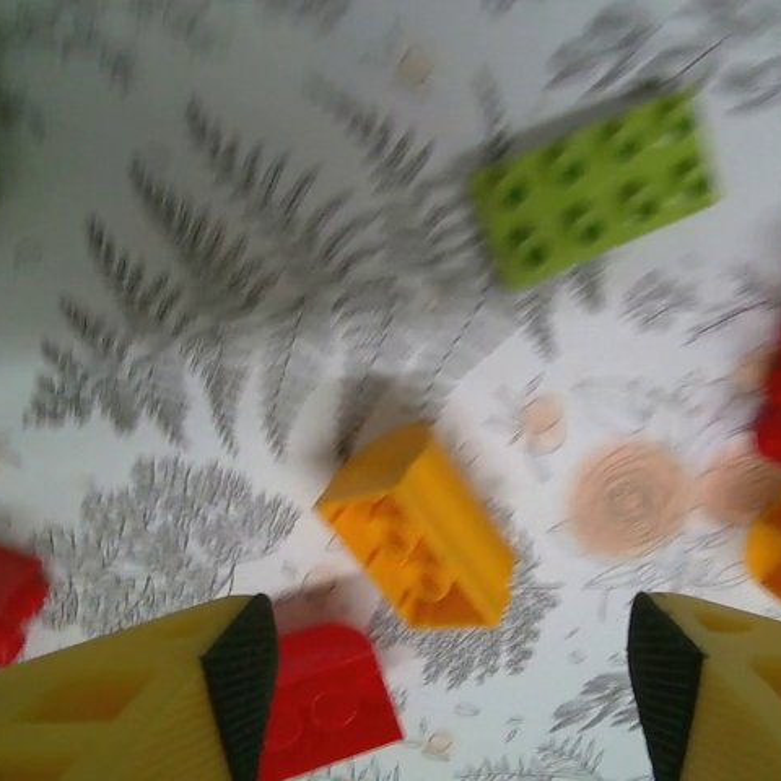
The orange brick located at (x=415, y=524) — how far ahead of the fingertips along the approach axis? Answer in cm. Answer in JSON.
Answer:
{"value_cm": 5.1}
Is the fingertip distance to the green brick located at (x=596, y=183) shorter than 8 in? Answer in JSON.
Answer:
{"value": true}
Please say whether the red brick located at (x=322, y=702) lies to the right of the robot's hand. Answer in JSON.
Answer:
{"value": false}
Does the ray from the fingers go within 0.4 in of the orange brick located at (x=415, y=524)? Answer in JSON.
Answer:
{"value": false}
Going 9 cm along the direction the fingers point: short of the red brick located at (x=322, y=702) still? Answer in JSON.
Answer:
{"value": false}
